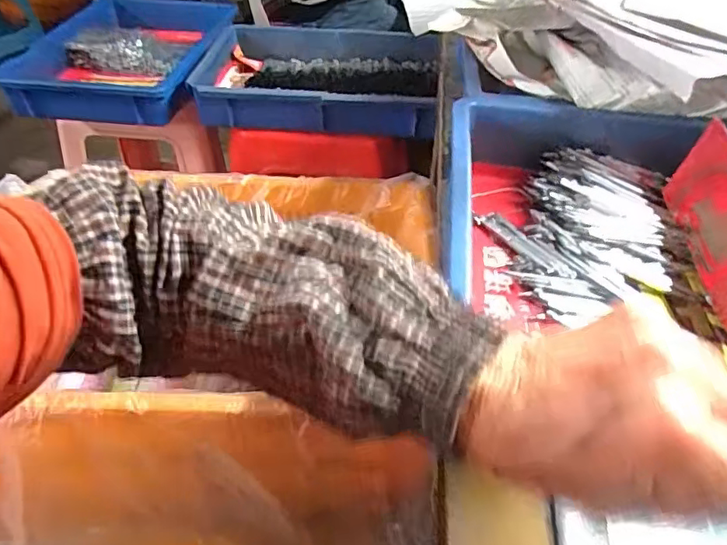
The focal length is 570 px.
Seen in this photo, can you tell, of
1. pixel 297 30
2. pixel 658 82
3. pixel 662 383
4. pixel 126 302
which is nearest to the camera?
pixel 662 383

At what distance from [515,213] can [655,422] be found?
1.095ft

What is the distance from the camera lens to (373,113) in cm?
85.1

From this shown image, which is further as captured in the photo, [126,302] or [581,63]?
[581,63]

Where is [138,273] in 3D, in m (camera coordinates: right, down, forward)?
(-0.113, 0.000, 0.286)

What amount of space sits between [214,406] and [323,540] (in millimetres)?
239

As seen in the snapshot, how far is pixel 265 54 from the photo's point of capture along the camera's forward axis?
1045 mm

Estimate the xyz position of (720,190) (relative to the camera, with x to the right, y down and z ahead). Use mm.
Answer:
(274, -63, 425)

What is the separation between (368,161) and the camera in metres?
0.923

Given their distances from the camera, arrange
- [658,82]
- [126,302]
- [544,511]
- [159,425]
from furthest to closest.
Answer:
1. [159,425]
2. [658,82]
3. [544,511]
4. [126,302]

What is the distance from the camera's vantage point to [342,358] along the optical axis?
230 millimetres

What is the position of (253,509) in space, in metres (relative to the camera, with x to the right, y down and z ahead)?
(-0.113, 0.242, 0.602)

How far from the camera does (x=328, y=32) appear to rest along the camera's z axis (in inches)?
39.73

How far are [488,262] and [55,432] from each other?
39.3cm

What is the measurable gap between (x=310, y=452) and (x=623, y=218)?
0.346 meters

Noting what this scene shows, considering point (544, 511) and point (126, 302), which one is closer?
point (126, 302)

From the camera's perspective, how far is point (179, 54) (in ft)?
3.524

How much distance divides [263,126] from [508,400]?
2.565ft

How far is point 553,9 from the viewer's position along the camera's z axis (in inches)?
18.14

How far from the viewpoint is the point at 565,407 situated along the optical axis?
0.197 metres

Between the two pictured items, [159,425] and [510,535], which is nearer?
[510,535]

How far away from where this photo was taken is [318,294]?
248mm

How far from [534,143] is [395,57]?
0.591 metres
